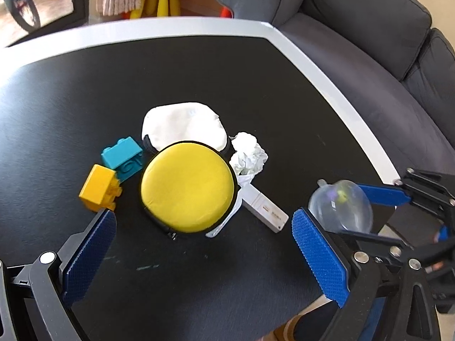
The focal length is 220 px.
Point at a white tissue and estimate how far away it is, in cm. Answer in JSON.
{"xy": [248, 159], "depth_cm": 19.7}
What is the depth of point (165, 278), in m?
0.15
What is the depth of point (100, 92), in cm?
25.0
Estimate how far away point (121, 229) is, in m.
0.17
